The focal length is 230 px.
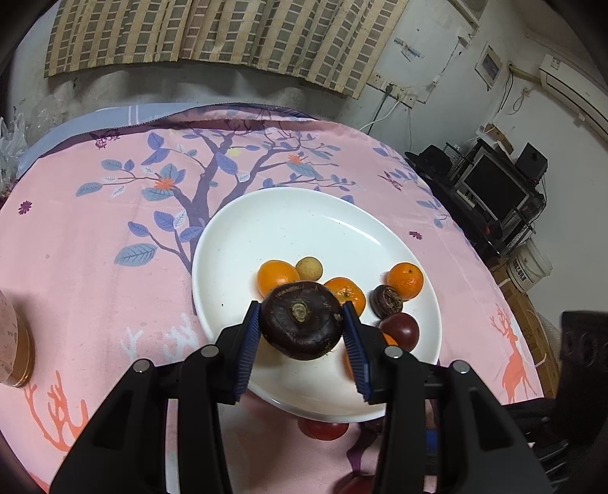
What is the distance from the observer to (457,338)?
0.832 feet

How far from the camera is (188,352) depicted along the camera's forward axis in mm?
148

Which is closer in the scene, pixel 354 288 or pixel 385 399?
pixel 385 399

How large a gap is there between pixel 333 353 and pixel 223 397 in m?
0.139

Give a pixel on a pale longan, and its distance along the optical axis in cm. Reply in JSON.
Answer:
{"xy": [309, 268], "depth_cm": 21.4}

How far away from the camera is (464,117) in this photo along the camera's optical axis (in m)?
1.083

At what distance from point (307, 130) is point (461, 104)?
1.292 meters

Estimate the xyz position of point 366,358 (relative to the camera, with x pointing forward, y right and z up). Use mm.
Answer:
(76, 24, -39)

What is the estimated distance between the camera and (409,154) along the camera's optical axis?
1.178 m

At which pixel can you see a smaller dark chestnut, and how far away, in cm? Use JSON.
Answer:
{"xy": [387, 301], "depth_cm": 22.0}

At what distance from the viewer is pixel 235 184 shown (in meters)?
0.302

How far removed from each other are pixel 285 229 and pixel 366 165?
35.9cm

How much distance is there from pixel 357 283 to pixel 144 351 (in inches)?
8.64

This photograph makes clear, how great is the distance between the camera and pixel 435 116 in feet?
3.546

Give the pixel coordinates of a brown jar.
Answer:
(13, 342)

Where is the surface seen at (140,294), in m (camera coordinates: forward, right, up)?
(0.160, -0.134, -0.037)

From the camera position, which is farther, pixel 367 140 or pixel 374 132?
pixel 374 132

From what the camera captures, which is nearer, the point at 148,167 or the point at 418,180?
the point at 148,167

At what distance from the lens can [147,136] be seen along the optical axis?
290 millimetres

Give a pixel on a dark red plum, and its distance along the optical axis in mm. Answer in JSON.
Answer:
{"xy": [400, 330], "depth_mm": 182}

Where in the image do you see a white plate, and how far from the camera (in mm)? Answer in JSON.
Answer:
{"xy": [243, 243], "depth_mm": 225}

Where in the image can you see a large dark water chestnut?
(302,325)

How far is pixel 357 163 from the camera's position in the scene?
0.508 metres
